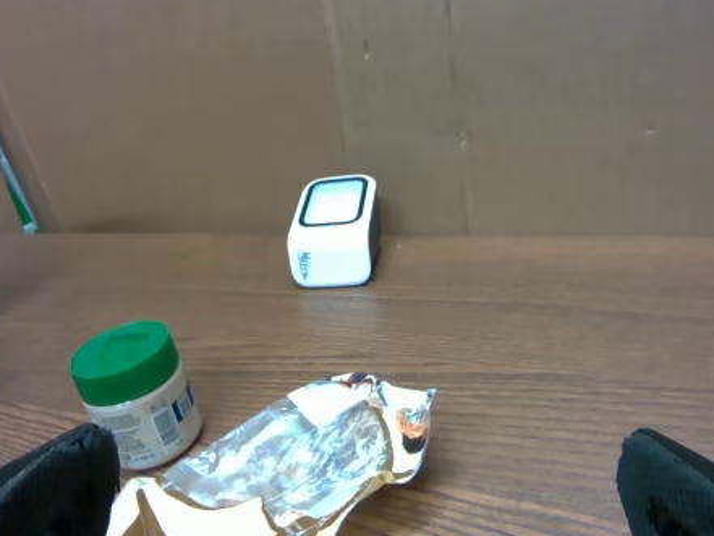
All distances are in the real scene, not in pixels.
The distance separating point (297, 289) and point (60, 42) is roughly 556 millimeters.
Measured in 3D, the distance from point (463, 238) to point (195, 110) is 412 millimeters.
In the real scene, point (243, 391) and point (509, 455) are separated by 216 millimeters, point to point.
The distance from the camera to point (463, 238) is 634 millimeters.
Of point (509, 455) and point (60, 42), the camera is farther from point (60, 42).
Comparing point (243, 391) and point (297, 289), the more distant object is point (297, 289).
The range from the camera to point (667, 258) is 513 millimeters.
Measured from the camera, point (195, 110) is 734 millimeters away.
